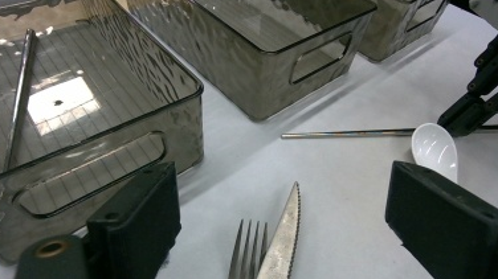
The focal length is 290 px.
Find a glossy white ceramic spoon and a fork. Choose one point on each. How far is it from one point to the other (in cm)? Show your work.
Glossy white ceramic spoon: at (433, 147), depth: about 25.7 cm
Fork: at (245, 265), depth: about 19.1 cm
Gap in the image plane: about 18.4 cm
Depth gap = 25.7 - 19.1 = 6.6 cm
Distance = sqrt(gap in the image plane^2 + depth gap^2) = sqrt(18.4^2 + 6.6^2) = 19.5 cm
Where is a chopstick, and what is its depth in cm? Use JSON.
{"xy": [497, 127], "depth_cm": 30.2}
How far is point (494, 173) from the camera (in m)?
0.267
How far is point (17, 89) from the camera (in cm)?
26.1
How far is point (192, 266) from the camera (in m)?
0.190
